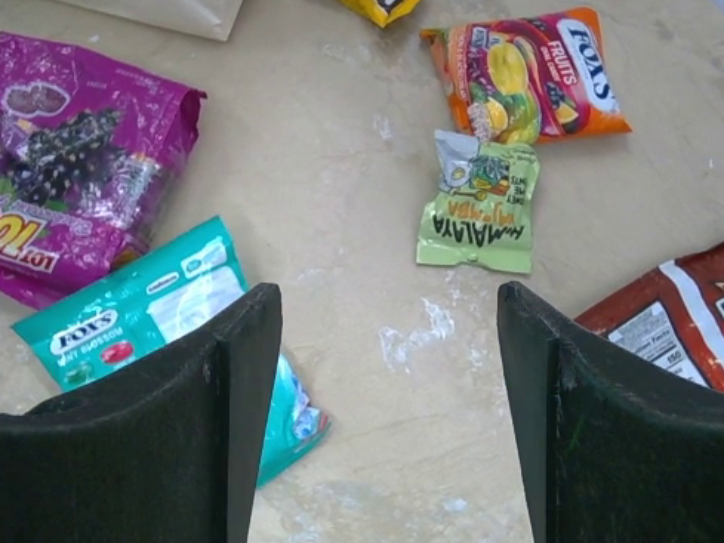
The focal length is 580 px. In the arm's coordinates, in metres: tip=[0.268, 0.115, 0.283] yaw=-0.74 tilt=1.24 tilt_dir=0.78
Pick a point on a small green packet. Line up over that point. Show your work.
Small green packet: at (477, 222)
Spot straight below the gripper: (345, 383)
Gap right in the picture ≈ 0.097 m
Gap up in the picture ≈ 0.117 m
Picture right, in the arm's axes = (cos(yaw), sin(yaw)) = (cos(-0.74), sin(-0.74)) = (0.738, -0.674)
Picture up, in the arm's axes = (-sin(yaw), cos(yaw)) = (0.674, 0.738)
Move = gap right · picture right + gap up · picture up = 0.097 · (0.738, -0.674) + 0.117 · (0.674, 0.738) = (0.150, 0.021) m
Target = tip + move = (0.268, 0.115) + (0.150, 0.021) = (0.418, 0.136) m
Length of the move = √(0.150² + 0.021²) = 0.151 m
Lined up before the move (within 0.02 m)? 0.151 ≥ 0.02, so no
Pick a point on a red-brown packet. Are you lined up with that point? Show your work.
Red-brown packet: at (704, 315)
Spot straight below the gripper: (345, 383)
Gap right in the picture ≈ 0.268 m
Gap up in the picture ≈ 0.049 m
Picture right, in the arm's axes = (cos(yaw), sin(yaw)) = (cos(-0.74), sin(-0.74)) = (0.738, -0.674)
Picture up, in the arm's axes = (-sin(yaw), cos(yaw)) = (0.674, 0.738)
Move = gap right · picture right + gap up · picture up = 0.268 · (0.738, -0.674) + 0.049 · (0.674, 0.738) = (0.231, -0.144) m
Target = tip + move = (0.268, 0.115) + (0.231, -0.144) = (0.499, -0.029) m
Length of the move = √(0.231² + (-0.144)²) = 0.272 m
Lined up (within 0.02 m)? 0.272 ≥ 0.02, so no
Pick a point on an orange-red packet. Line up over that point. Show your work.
Orange-red packet: at (526, 82)
Spot straight below the gripper: (345, 383)
Gap right in the picture ≈ 0.136 m
Gap up in the picture ≈ 0.227 m
Picture right, in the arm's axes = (cos(yaw), sin(yaw)) = (cos(-0.74), sin(-0.74)) = (0.738, -0.674)
Picture up, in the arm's axes = (-sin(yaw), cos(yaw)) = (0.674, 0.738)
Move = gap right · picture right + gap up · picture up = 0.136 · (0.738, -0.674) + 0.227 · (0.674, 0.738) = (0.253, 0.076) m
Target = tip + move = (0.268, 0.115) + (0.253, 0.076) = (0.521, 0.191) m
Length of the move = √(0.253² + 0.076²) = 0.264 m
Lined up before the move (within 0.02 m)? 0.264 ≥ 0.02, so no
